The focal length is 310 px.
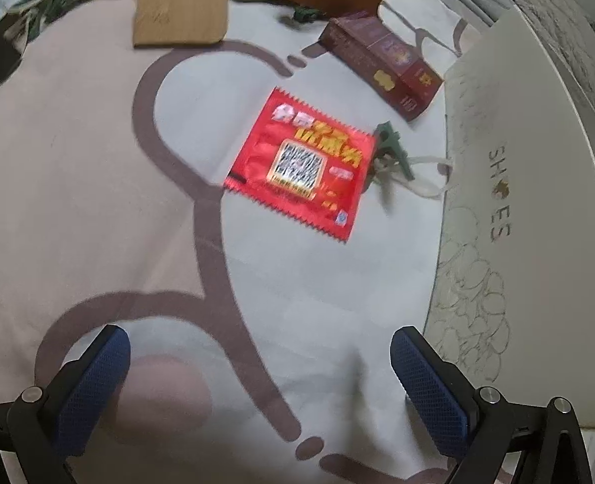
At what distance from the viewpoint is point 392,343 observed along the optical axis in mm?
109

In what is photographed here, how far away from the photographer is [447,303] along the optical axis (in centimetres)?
14.5

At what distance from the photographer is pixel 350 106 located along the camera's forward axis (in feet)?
0.563

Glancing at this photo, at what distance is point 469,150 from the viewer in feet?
0.554

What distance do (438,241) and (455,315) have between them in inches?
2.00

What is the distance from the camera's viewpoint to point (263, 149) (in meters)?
0.135

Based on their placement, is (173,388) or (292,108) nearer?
(173,388)

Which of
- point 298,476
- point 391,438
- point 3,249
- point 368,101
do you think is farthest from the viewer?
point 368,101

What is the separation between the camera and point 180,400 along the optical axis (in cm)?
9.7

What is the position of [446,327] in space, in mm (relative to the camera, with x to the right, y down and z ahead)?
(76, 42, 139)

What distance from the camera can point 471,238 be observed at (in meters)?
0.146

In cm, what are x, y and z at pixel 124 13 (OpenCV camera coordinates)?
(-10.0, -14.0, 12.6)

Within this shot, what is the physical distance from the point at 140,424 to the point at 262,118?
0.463 ft

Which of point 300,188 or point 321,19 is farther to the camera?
point 321,19

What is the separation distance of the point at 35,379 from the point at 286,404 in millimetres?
100

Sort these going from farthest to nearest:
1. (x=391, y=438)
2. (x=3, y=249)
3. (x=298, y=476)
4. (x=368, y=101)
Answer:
1. (x=368, y=101)
2. (x=391, y=438)
3. (x=298, y=476)
4. (x=3, y=249)

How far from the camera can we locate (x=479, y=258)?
13.6 centimetres

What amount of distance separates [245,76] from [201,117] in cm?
3.9

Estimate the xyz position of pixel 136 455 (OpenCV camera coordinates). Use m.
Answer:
(-0.057, 0.080, 0.083)

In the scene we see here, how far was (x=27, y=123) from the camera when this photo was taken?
0.092 meters

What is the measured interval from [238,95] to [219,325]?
0.110 metres

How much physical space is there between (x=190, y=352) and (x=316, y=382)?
0.054m

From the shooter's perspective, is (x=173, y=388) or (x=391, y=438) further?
(x=391, y=438)
